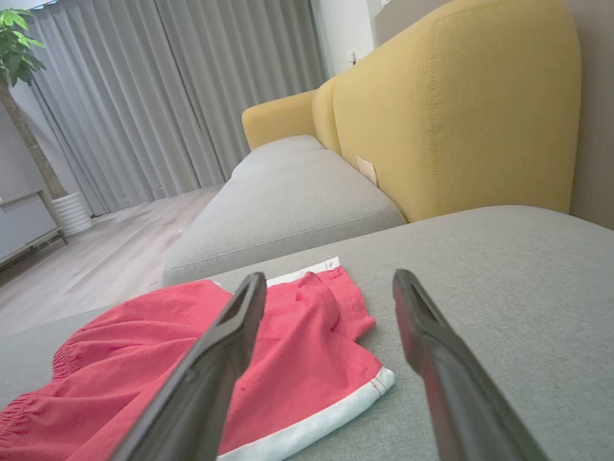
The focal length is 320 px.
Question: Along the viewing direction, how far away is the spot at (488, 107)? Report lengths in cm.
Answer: 52.9 centimeters

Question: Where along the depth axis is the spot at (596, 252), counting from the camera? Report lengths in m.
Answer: 0.297 meters

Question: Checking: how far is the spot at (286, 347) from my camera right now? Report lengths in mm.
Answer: 223 millimeters

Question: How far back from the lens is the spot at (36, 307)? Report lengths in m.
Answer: 1.614 meters

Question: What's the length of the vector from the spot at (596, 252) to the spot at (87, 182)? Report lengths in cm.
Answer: 448.5 centimeters

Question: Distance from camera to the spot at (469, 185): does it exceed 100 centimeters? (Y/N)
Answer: N

